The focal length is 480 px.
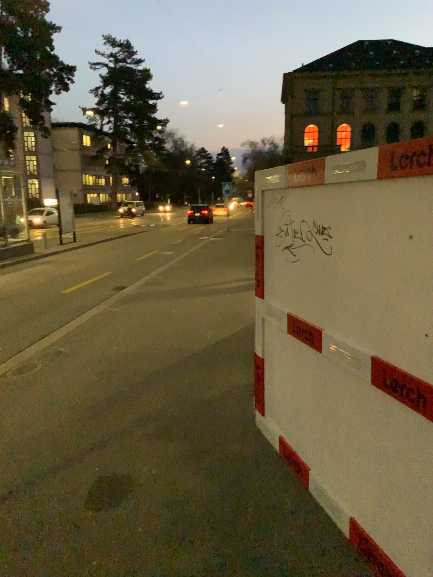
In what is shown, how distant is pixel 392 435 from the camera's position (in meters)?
2.25

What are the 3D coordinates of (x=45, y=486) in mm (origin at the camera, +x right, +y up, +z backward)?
(-1156, -1389, -3248)

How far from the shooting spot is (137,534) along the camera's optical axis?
2.78 metres

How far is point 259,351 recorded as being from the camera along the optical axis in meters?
4.00

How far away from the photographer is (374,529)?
2.46m

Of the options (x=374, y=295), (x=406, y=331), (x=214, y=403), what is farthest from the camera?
(x=214, y=403)

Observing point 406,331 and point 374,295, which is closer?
point 406,331

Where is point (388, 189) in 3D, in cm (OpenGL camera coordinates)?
(78, 42, -218)

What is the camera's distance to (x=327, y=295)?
2814 millimetres

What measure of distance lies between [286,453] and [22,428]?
224 cm

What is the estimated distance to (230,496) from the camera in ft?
10.2

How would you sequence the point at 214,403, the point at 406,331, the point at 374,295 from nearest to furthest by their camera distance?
the point at 406,331
the point at 374,295
the point at 214,403

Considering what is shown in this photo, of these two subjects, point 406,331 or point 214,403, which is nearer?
point 406,331

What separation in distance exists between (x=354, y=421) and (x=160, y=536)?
1294 mm

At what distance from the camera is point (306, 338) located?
3.10 m

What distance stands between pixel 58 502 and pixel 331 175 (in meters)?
2.63

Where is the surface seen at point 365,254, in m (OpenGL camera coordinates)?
(0.75, 0.14, -2.40)

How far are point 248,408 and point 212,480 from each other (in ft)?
3.93

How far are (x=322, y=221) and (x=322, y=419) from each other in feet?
3.99

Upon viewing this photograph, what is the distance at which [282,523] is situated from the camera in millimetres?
2842

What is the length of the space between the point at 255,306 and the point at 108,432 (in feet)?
5.27

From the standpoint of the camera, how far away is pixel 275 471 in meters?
3.39
